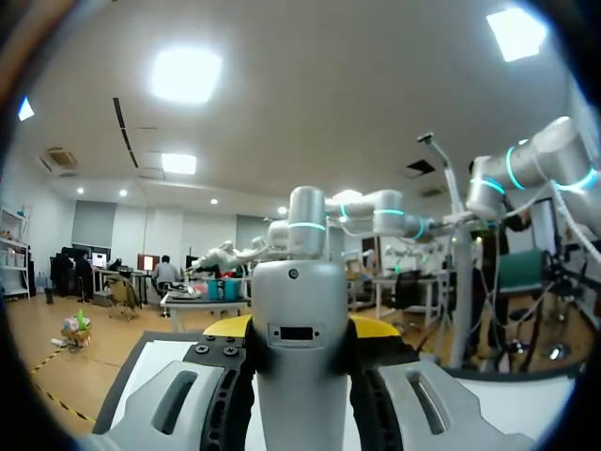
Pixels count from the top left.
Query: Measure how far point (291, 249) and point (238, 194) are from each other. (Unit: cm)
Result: Straight line: 381.3 cm.
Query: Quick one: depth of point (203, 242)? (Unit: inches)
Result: Depth: 171.5 in.
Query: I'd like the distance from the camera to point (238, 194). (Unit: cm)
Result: Maybe 395.9 cm.
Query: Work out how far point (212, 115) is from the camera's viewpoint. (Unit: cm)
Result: 177.9 cm or so.
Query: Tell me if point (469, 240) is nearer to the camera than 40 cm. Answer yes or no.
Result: No
